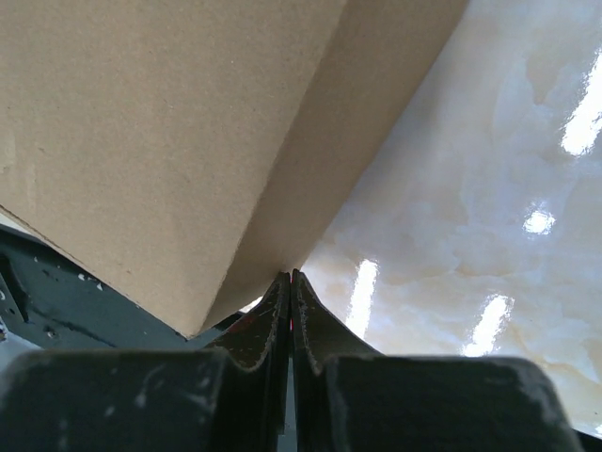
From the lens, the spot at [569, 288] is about 5 inches away.
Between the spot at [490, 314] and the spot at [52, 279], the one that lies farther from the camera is the spot at [52, 279].
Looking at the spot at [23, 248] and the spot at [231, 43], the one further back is the spot at [23, 248].
